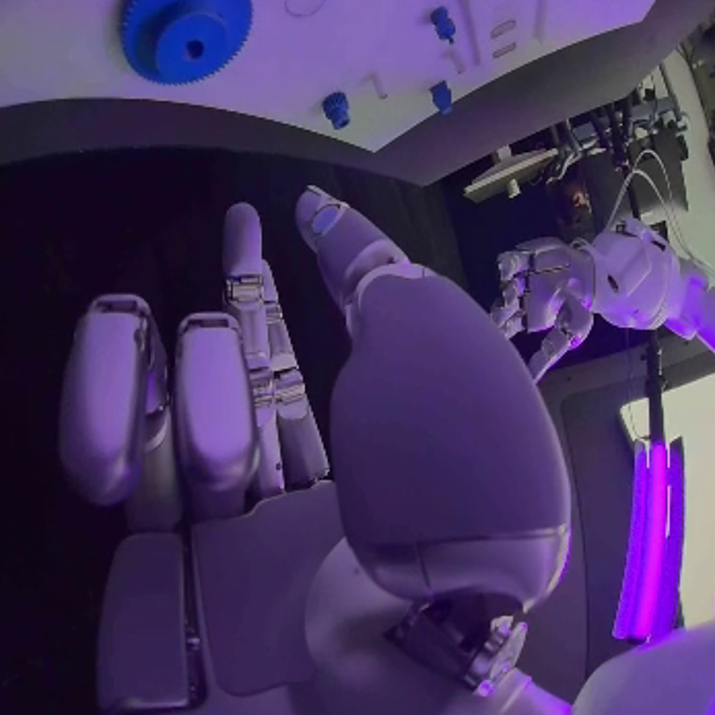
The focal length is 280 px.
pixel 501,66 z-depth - 215 millimetres
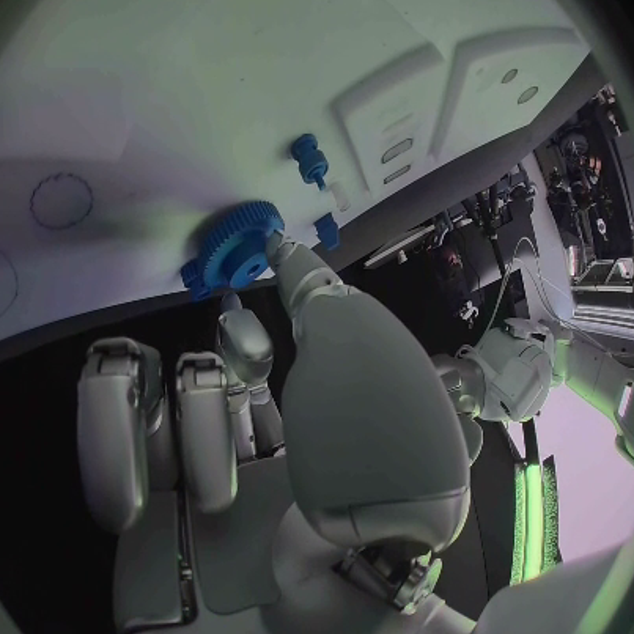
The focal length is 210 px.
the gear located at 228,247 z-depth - 120 millimetres
